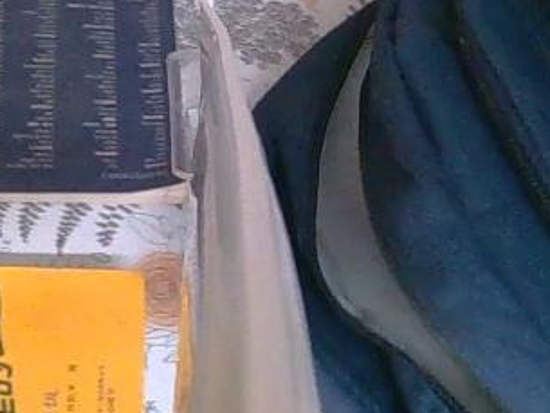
Can you tell me which is farther away, the backpack at (536, 213) or pixel (6, 74)?
pixel (6, 74)

Figure out whether pixel (545, 316) or pixel (103, 163) is nearer the camera.
pixel (545, 316)

For this image, determine the depth of pixel (284, 91).
roughly 36.3 cm

In this image, which is closer: pixel (406, 397) or pixel (435, 294)?
pixel (435, 294)

